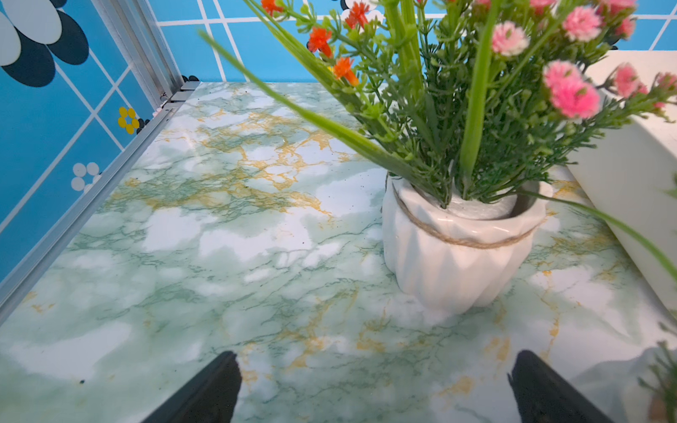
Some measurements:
In three-dimensional space, how far apart are the ribbed white pot at (456, 248) and the spot at pixel (428, 272)?
28 mm

What distance is the spot at pixel (428, 272) from the camera at?
155 mm

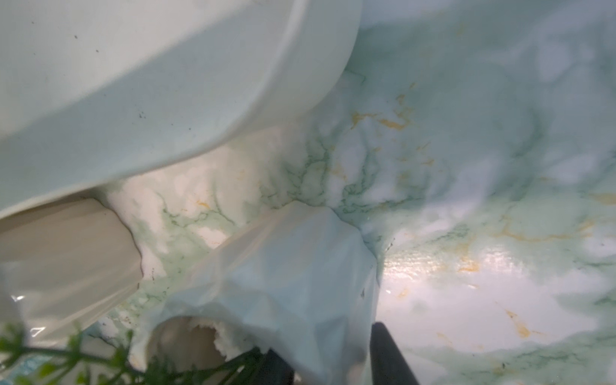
In three-dimensional space, how far apart are the spot at pixel (115, 273) and the spot at pixel (603, 346)?
300 mm

What distance is the spot at pixel (99, 281) from the camera at?
188 mm

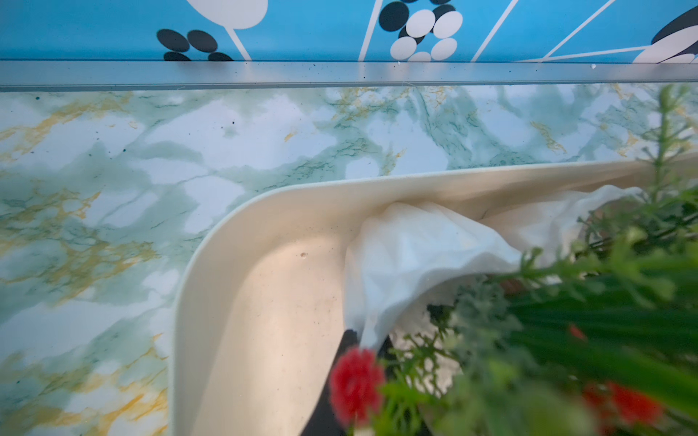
In three-dimensional space, how far apart are the spot at pixel (243, 80) and the spot at pixel (382, 173)?
136 mm

What distance is the spot at pixel (243, 80) from the camera at?
201 mm

